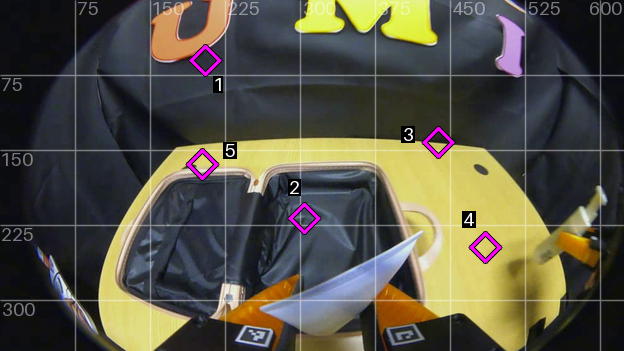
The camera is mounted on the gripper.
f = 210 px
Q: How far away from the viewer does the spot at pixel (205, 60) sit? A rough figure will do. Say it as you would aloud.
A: Thirty-four centimetres.
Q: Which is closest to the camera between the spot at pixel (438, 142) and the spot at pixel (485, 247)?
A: The spot at pixel (485, 247).
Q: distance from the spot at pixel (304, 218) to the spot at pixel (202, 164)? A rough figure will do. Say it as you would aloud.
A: Thirty-five centimetres.
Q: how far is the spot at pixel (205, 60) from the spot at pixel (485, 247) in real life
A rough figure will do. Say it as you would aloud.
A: Seventy-six centimetres.
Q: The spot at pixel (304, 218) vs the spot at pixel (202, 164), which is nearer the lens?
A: The spot at pixel (304, 218).
